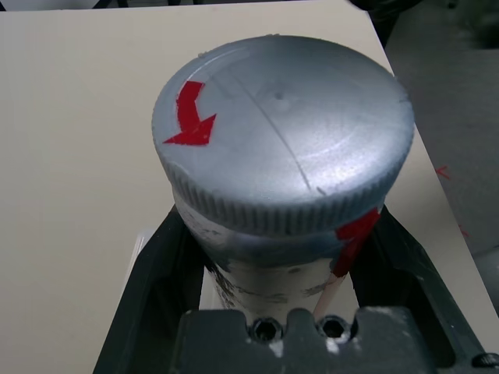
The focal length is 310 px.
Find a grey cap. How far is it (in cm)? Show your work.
Pixel: (283, 132)
Endpoints: (153, 135), (412, 135)
Span in pixels = 412 - 153 = 259 px
Actual span ≈ 5.7 cm
Distance from the camera = focal length * actual span / span in pixels = 310 * 5.7 / 259 = 6.8 cm
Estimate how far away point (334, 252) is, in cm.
7.4
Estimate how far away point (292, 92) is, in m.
0.073
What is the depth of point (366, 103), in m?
0.071
